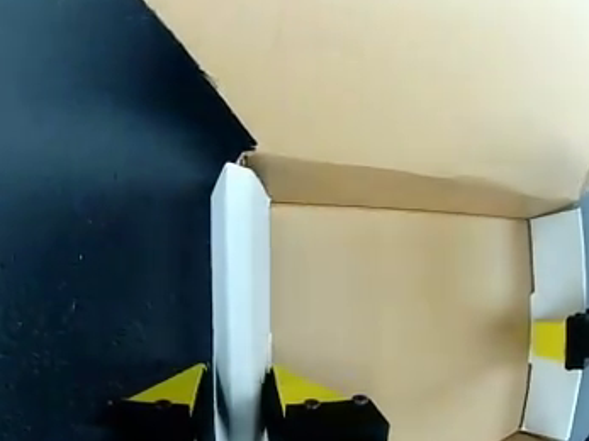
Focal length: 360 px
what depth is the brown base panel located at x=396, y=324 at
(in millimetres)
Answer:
141 millimetres.
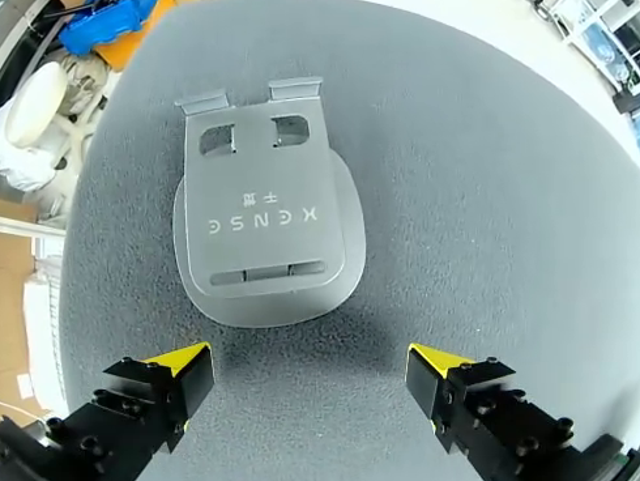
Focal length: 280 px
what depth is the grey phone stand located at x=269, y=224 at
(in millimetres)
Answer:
98 millimetres.
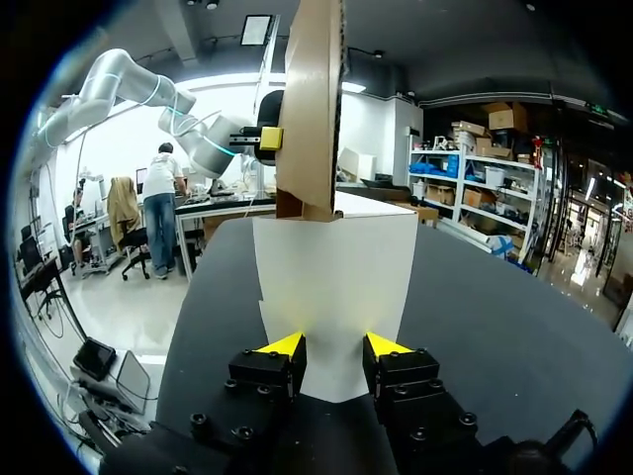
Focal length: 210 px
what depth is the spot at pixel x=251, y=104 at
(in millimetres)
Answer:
2381 millimetres.
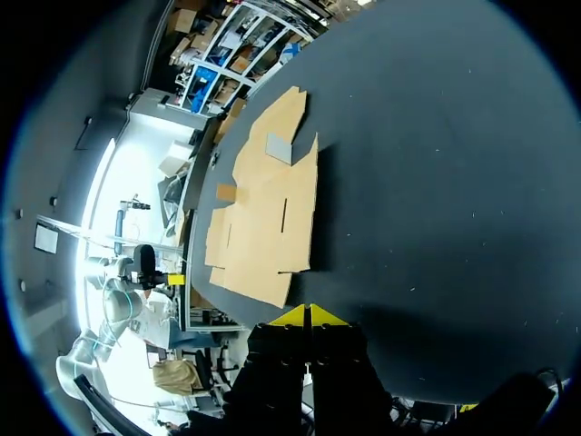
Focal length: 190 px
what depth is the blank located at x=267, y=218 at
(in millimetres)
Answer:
265 millimetres.
